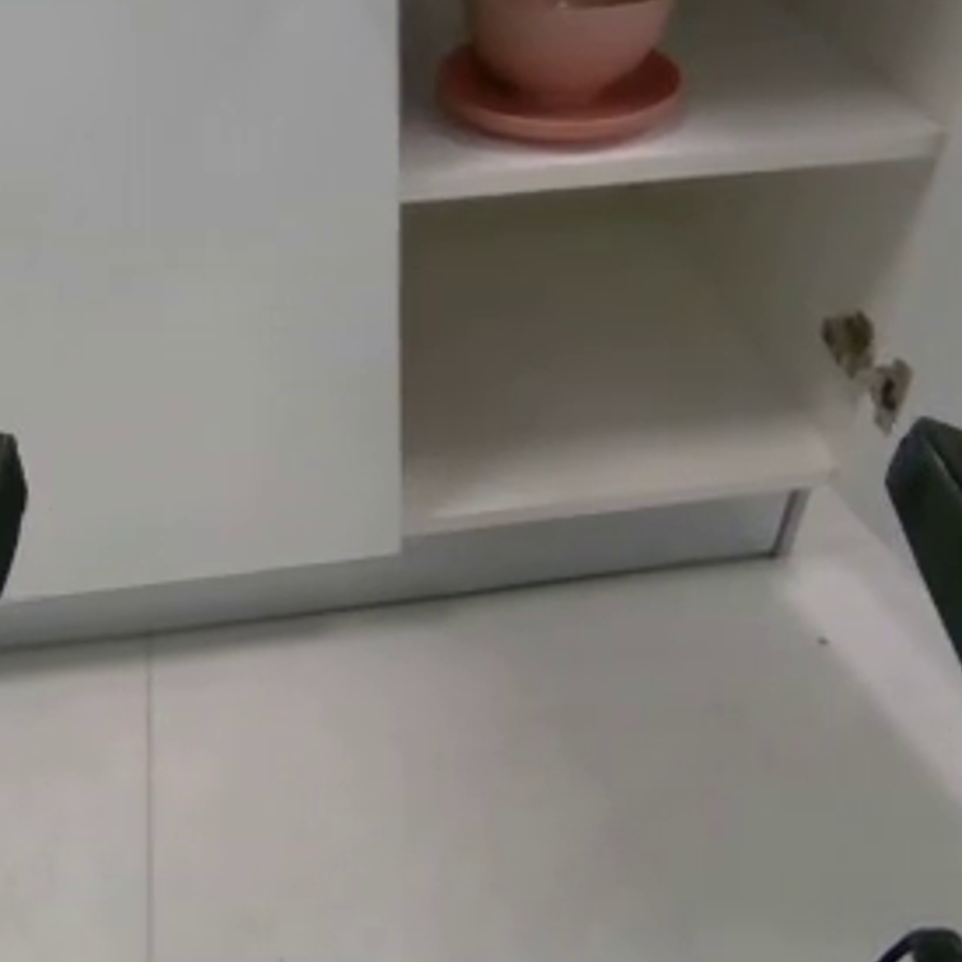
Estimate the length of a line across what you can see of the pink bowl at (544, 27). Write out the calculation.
Physical span: about 12.4 cm
Edge pixels: (470, 27), (662, 27)
Span in the image = 662 - 470 = 192 px
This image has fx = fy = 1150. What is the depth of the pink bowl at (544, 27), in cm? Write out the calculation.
Distance from the camera = focal length * physical span / span in the image = 1150 * 12.4 / 192 = 74.3 cm
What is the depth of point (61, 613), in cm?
91.7
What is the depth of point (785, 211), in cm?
92.0
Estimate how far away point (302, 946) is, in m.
0.755
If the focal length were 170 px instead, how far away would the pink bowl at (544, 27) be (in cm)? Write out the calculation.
Distance from the camera = focal length * physical span / span in the image = 170 * 12.4 / 192 = 11.0 cm
